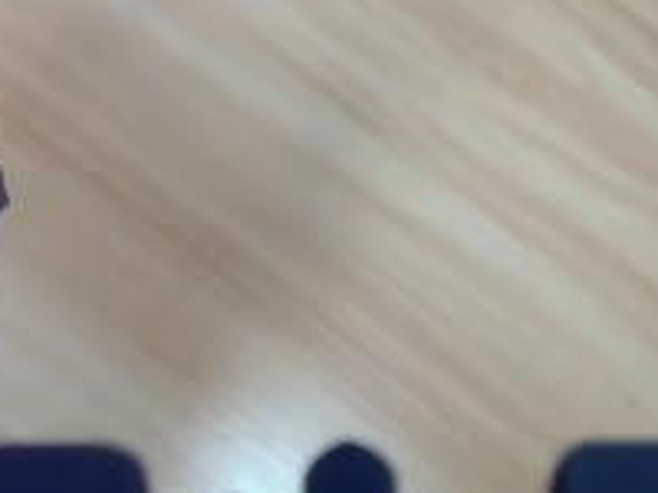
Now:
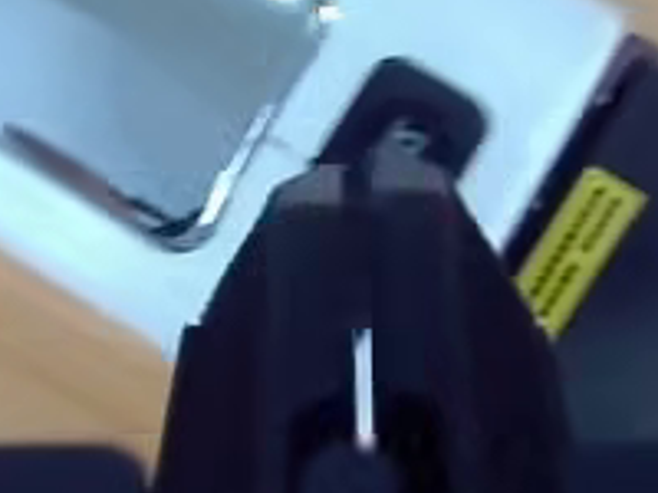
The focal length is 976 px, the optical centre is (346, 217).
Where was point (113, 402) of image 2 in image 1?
out of view
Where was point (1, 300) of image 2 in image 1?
out of view
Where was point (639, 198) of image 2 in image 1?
out of view
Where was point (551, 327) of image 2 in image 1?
out of view
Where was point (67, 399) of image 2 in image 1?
out of view
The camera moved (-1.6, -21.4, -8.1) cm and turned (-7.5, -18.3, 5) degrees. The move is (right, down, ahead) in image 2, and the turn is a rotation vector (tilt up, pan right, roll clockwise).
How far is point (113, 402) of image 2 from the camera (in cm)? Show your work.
Match in image 1: out of view, so can't triangulate
Depth ≈ 39.6 cm
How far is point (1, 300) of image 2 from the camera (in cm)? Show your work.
Match in image 1: out of view, so can't triangulate
Depth ≈ 40.2 cm
